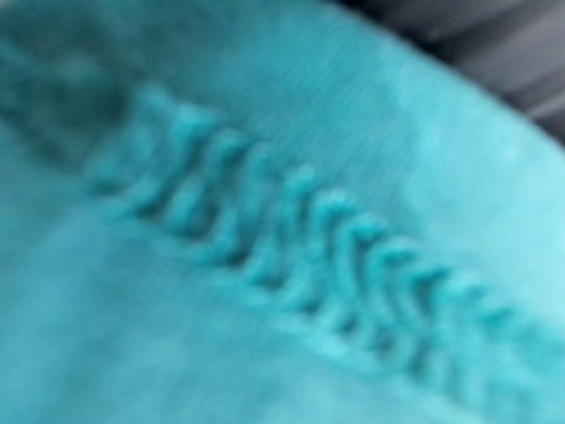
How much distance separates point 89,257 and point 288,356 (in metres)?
0.087

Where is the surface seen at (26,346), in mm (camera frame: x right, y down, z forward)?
(-86, 41, 86)

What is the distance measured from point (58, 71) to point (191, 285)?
0.097m

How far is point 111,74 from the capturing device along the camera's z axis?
0.357 feet

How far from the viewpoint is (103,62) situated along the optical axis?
109 mm

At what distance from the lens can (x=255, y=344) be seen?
110 millimetres

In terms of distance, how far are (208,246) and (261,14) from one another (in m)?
0.106

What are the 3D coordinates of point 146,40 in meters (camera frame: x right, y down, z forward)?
(-0.061, -0.077, 0.114)

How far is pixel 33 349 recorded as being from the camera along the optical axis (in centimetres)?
8.7

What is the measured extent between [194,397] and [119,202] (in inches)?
3.18

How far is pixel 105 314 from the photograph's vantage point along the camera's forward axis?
0.099m

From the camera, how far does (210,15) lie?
0.118m

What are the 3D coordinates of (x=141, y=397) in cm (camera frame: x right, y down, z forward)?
(-5.3, 6.4, 9.6)

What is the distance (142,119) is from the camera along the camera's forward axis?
0.110 metres

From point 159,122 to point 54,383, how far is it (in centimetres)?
10.0

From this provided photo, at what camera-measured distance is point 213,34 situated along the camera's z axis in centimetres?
11.8

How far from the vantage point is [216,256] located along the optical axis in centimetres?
11.2
